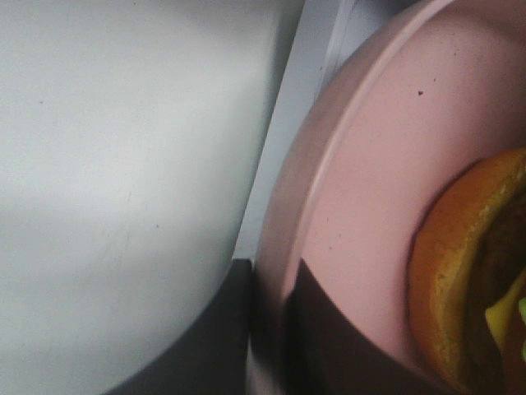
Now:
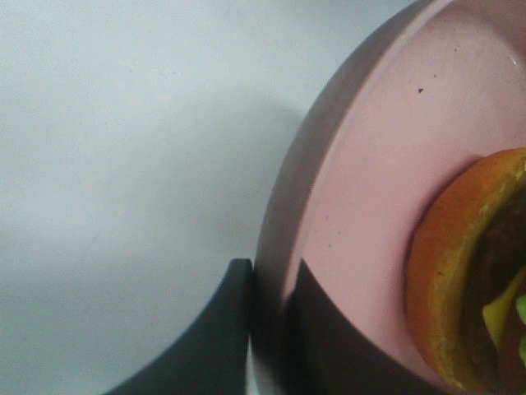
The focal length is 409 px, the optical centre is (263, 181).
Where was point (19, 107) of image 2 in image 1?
out of view
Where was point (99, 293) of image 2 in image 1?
out of view
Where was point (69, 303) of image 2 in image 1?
out of view
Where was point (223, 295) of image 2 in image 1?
on the gripper
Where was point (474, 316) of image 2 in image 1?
moved
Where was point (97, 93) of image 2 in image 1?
out of view
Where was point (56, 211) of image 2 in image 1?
out of view
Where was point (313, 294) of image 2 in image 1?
on the gripper
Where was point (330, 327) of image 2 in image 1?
on the gripper
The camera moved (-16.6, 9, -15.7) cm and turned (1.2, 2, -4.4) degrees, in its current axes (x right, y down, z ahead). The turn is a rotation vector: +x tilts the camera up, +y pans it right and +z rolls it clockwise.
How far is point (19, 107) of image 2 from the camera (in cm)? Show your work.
Same point in image 1: out of view, so can't triangulate
Depth ≈ 18.6 cm
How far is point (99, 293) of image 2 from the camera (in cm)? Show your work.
Same point in image 1: out of view, so can't triangulate
Depth ≈ 22.4 cm
